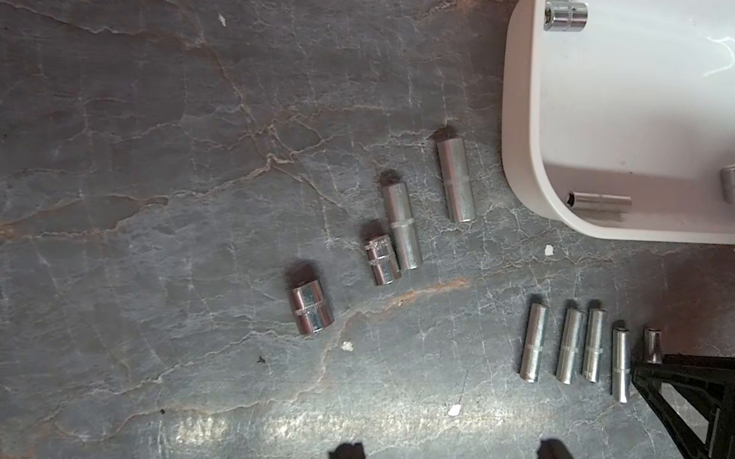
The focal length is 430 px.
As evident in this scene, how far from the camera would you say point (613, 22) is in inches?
10.61

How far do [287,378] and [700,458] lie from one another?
9.53 inches

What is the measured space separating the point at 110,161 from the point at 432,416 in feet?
0.727

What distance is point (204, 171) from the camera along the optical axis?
0.814 ft

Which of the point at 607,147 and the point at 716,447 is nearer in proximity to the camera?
the point at 716,447

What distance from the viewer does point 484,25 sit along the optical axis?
26.2 centimetres

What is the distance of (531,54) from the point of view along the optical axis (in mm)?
201

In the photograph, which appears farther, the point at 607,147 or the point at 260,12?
the point at 607,147

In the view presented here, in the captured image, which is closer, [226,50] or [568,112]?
[226,50]

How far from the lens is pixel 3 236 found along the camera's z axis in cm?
23.9

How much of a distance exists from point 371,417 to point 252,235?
122 millimetres

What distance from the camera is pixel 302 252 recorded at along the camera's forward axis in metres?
0.255

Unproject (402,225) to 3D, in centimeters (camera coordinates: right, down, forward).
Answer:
(2.2, -0.3, 24.8)

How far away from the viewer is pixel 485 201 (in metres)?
0.267

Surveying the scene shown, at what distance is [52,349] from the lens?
0.797ft

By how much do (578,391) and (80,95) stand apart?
0.335 m

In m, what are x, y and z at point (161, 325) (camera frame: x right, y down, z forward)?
(-0.103, 0.047, 0.248)
